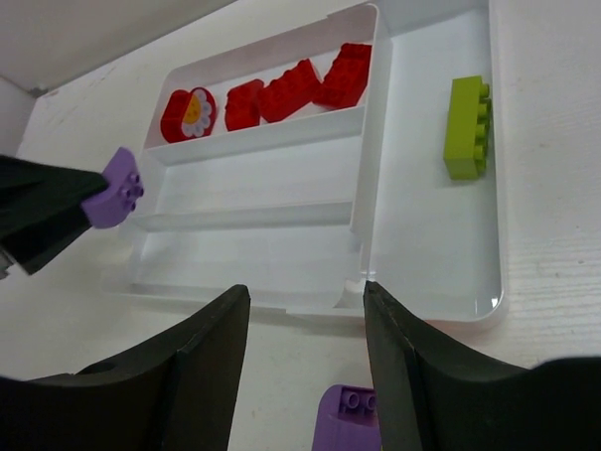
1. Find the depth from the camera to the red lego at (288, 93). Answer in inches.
14.4 inches
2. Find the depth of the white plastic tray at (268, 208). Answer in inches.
12.4 inches
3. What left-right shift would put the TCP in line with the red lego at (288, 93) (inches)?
left by 0.9 inches
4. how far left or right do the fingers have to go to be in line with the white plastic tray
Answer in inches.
left by 1.4 inches
